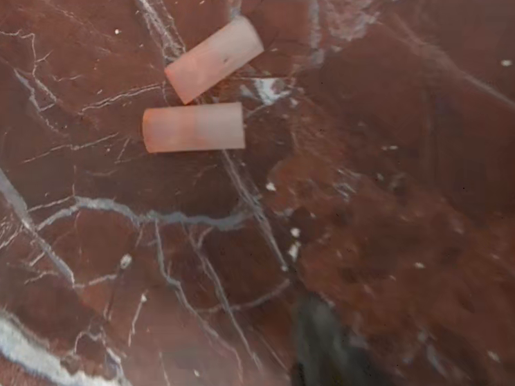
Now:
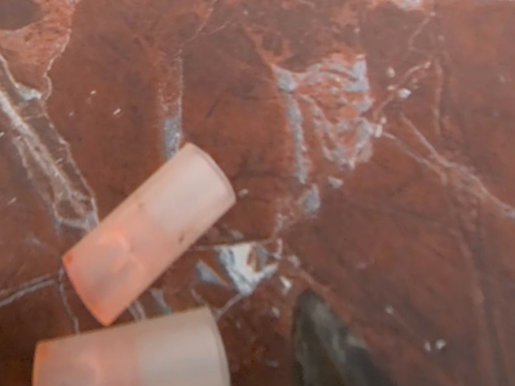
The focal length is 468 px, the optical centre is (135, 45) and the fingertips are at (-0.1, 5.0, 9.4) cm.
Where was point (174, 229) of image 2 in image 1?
[223, 56]
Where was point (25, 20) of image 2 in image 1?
out of view
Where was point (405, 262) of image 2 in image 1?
[378, 99]
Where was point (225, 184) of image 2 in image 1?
[258, 38]
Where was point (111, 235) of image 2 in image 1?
[188, 59]
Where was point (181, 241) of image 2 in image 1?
[227, 63]
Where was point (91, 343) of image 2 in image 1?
[174, 110]
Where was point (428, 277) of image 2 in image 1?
[392, 109]
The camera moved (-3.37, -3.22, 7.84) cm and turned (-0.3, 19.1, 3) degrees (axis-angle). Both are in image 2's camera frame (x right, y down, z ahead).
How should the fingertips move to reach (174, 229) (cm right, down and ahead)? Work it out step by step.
Same point in image 1: (223, 56)
Lens distortion: small
With the camera's turn undone = (223, 56) rotated by (0.3, -19.1, -3) degrees = (66, 53)
Disparity in y = 53 − 229 = -176 px
Pixels from centre = 53 − 45 = 8 px
Depth = (focal length × move down − pixels from centre × move ahead) ÷ disparity = (468 × (-3.22) − 8 × 7.84) ÷ (-176) = (-1506.96 − 62.72) ÷ (-176) = -1569.68 ÷ (-176) = 8.9 cm
Right of the camera ≈ 0.7 cm
Down from the camera ≈ 3.3 cm
From the fingertips = (right, down, depth) − fingertips = (0.7, 3.3, 8.9) − (-0.1, 5.0, 9.4) = (0.8, -1.7, -0.5) cm
Between the fingers? no
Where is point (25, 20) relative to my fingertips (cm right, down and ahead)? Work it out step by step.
Same point in image 1: out of view, so can't triangulate
Depth by eye ≈ 11.8 cm
Right of the camera = (x − centre x) × depth ÷ focal length = (25 − 135) × 11.8 ÷ 468 = -2.8 cm
Down from the camera = (y − centre y) × depth ÷ focal length = (20 − 45) × 11.8 ÷ 468 = -0.6 cm
From the fingertips = (right, down, depth) − fingertips = (-2.8, -0.6, 11.8) − (-0.1, 5.0, 9.4) = (-2.7, -5.6, 2.4) cm
Between the fingers? no
